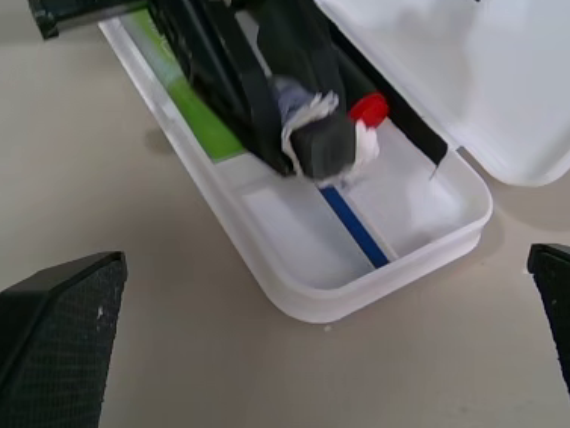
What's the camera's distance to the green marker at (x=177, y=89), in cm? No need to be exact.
~23 centimetres.
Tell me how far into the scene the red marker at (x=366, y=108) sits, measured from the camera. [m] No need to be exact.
~0.24 metres.
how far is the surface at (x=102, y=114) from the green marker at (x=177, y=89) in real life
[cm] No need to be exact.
~4 centimetres.
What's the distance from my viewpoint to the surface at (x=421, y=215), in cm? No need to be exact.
~23 centimetres.
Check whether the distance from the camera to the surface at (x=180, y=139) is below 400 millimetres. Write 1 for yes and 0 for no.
1
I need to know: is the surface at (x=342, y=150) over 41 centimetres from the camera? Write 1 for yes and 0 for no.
0
